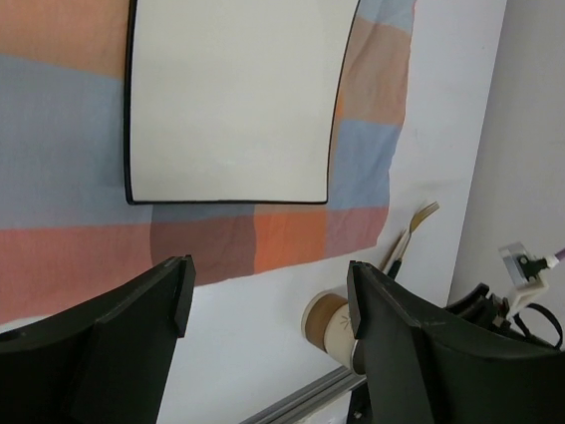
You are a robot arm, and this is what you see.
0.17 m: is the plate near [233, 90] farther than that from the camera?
Yep.
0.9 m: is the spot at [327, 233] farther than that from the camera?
Nope.
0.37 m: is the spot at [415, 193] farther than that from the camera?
Yep.
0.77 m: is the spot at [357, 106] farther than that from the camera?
Nope.
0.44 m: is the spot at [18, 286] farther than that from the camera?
Nope.
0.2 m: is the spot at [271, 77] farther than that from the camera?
Yep.
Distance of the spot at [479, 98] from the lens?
Approximately 0.665 m.
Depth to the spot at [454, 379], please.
Approximately 0.061 m.
